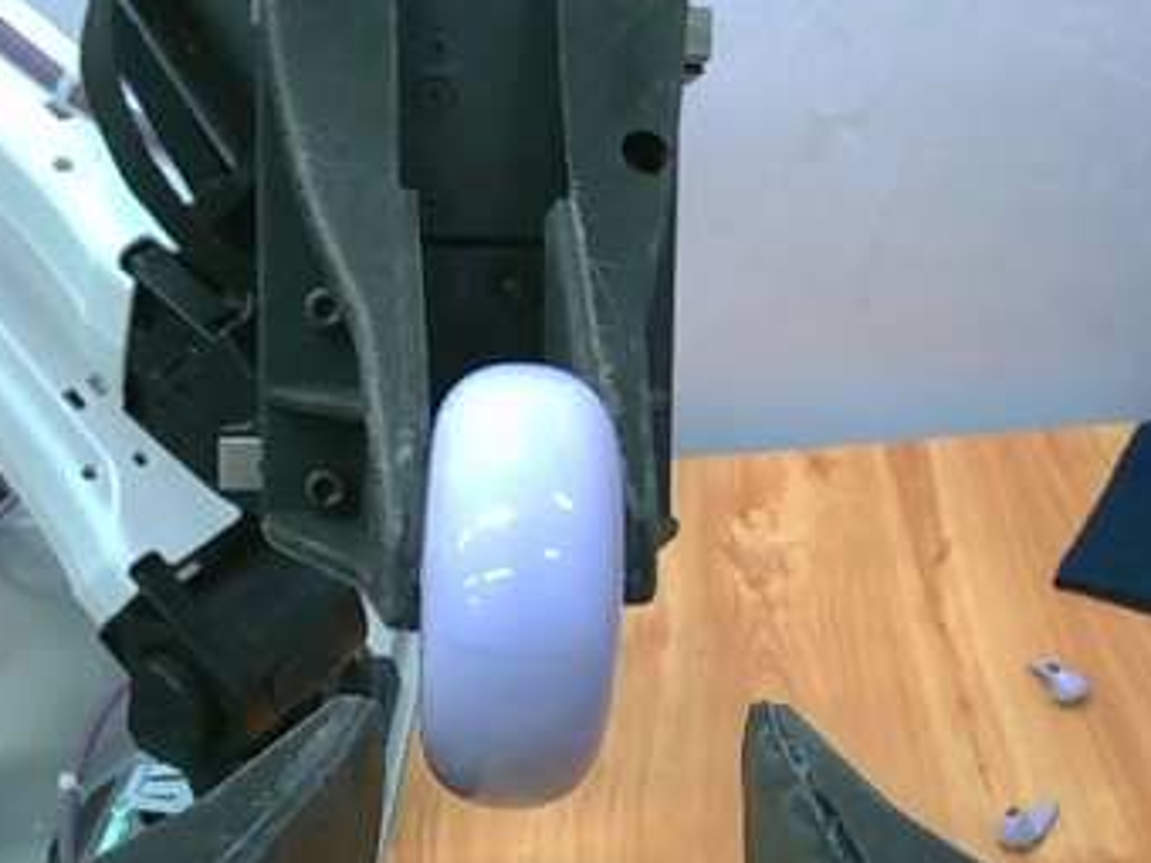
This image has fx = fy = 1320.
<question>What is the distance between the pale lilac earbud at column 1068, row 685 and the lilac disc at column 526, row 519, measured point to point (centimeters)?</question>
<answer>about 49 centimeters</answer>
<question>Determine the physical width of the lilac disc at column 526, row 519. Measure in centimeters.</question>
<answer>about 2 centimeters</answer>
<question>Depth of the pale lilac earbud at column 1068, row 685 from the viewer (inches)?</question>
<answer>about 23 inches</answer>
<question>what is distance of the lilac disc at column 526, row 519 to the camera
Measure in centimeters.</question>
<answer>about 13 centimeters</answer>
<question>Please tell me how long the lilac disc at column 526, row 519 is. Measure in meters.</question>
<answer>about 0.05 meters</answer>
